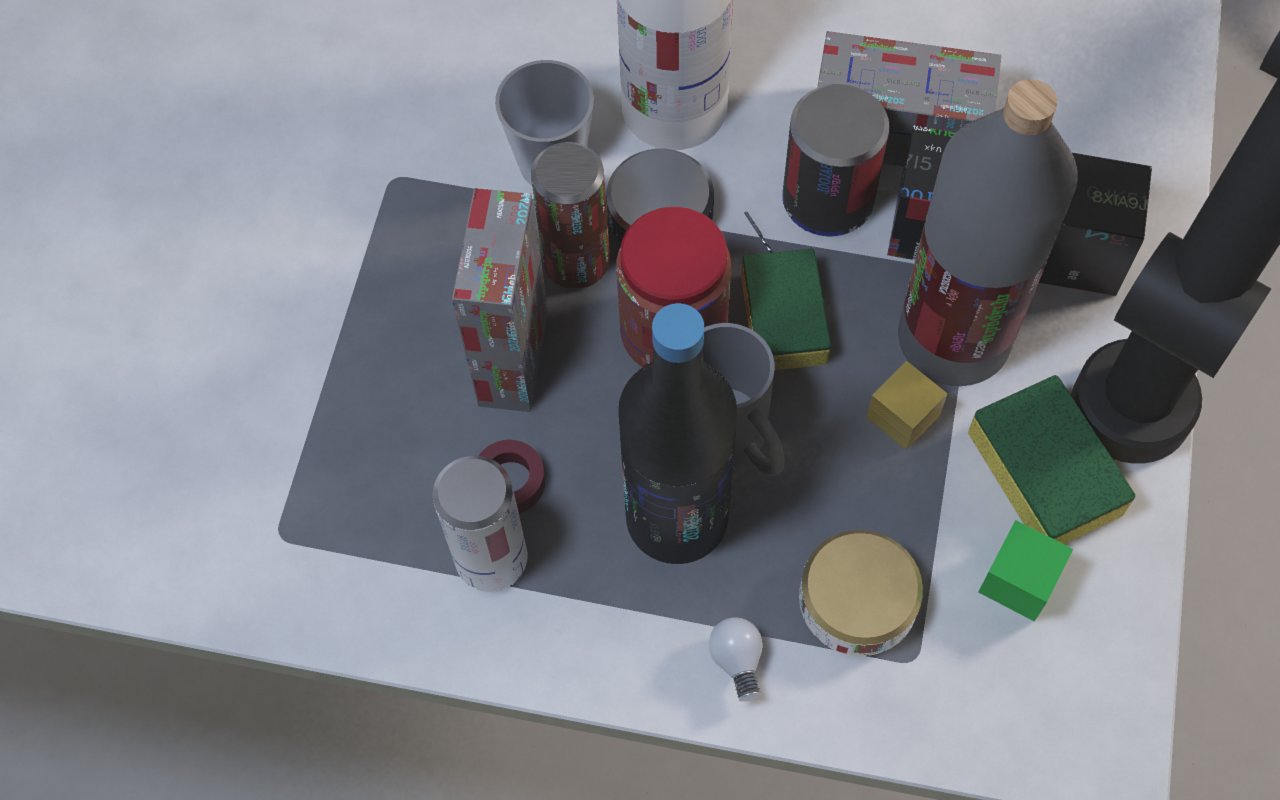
Say which is more distant from the camera: the cup located at [543, 109] or the cube located at [1025, 570].
cup
Calculate the distance from the block located at [906, 405] to the cube located at [1025, 570]. In feet, please.
0.5
i wonder if the block located at [906, 405] is wider than 0.4 ft
Answer yes or no.
no
